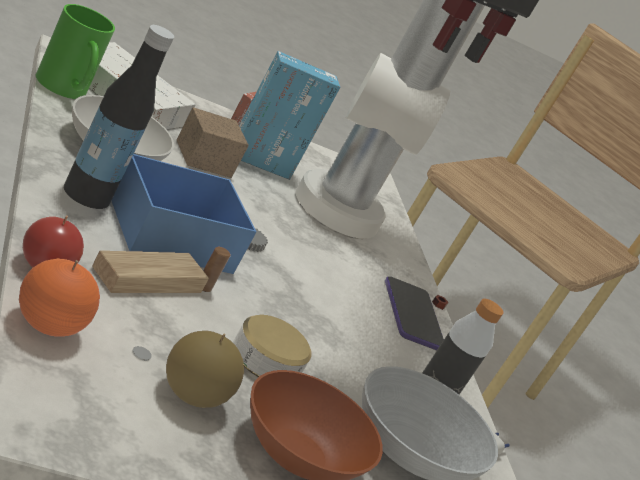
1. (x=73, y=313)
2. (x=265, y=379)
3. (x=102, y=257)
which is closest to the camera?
(x=73, y=313)

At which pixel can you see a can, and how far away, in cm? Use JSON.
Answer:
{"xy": [271, 345], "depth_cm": 127.9}

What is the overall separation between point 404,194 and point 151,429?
265.8 centimetres

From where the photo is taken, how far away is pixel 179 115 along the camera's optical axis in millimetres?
1711

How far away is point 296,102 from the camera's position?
67.06 inches

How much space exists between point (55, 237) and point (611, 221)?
11.818ft

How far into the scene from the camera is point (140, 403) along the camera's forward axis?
1143mm

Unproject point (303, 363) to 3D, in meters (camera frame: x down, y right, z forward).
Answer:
(0.136, -0.018, 1.286)

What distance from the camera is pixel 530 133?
2882mm

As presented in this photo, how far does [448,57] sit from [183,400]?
0.69m

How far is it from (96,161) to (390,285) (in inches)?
17.89

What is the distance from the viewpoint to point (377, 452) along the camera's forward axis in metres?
1.19

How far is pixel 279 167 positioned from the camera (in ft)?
5.76

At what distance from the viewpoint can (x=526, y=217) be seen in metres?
2.64

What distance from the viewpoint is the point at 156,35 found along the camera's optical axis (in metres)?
1.33

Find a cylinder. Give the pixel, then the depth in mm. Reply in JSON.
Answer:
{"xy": [215, 267], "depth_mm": 1361}

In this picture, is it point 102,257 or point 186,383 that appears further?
point 102,257

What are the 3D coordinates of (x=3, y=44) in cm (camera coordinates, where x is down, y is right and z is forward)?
(-53.6, -86.8, 321.5)

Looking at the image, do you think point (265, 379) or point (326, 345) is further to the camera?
point (326, 345)
